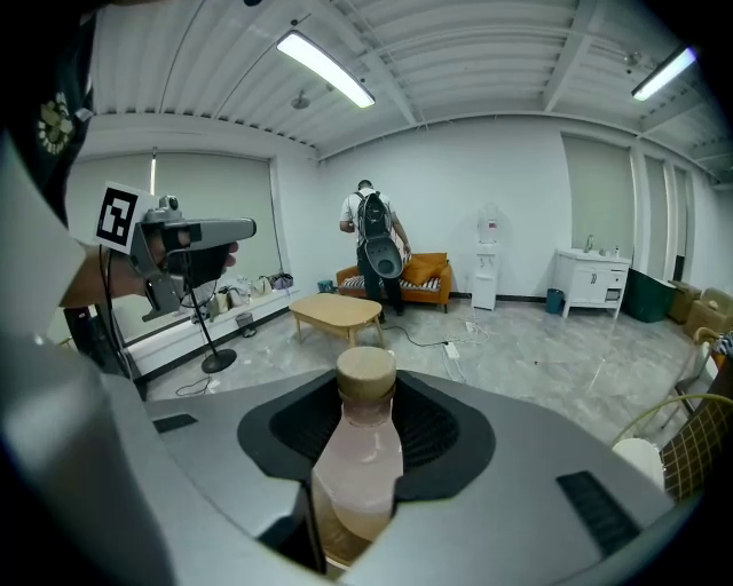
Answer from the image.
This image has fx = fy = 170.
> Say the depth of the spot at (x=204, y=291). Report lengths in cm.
The spot at (x=204, y=291) sits about 160.5 cm away.
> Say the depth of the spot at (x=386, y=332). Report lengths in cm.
The spot at (x=386, y=332) sits about 187.2 cm away.
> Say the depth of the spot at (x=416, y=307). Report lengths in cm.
The spot at (x=416, y=307) sits about 242.4 cm away.
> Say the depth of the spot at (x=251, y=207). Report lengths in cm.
The spot at (x=251, y=207) sits about 226.0 cm away.
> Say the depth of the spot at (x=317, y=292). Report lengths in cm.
The spot at (x=317, y=292) sits about 339.9 cm away.
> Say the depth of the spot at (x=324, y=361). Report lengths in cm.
The spot at (x=324, y=361) sits about 151.8 cm away.
